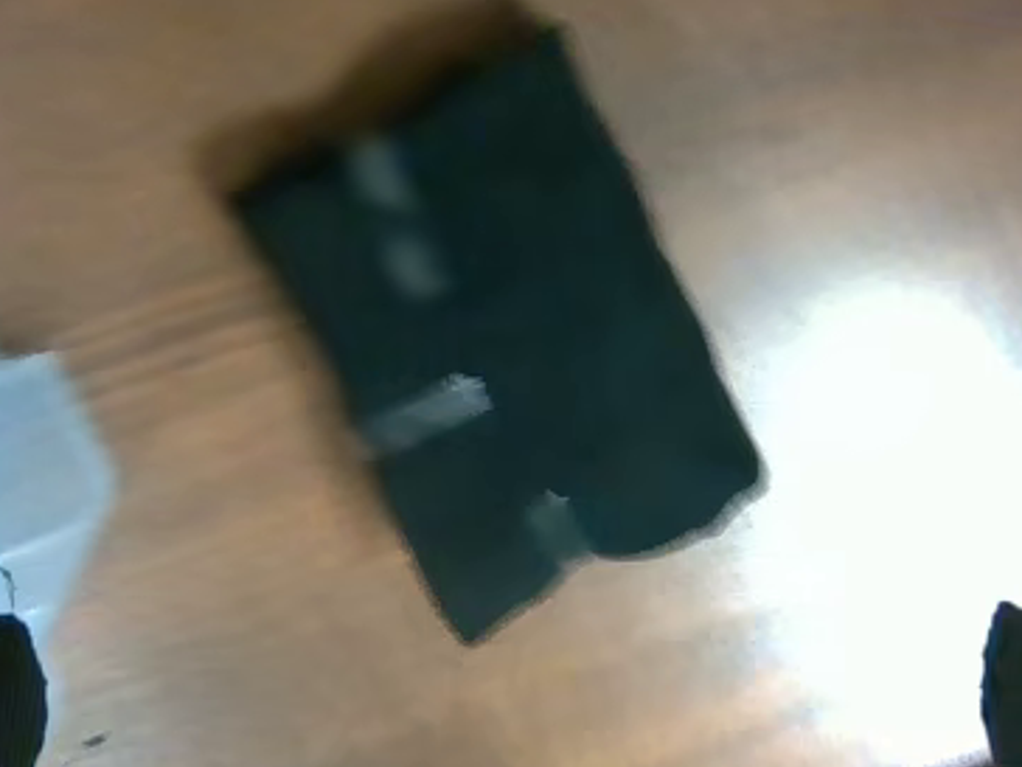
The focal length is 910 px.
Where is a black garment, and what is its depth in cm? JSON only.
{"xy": [450, 237], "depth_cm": 30.0}
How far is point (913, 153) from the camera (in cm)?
34.7
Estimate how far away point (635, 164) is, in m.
0.341
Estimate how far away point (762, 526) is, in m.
0.381
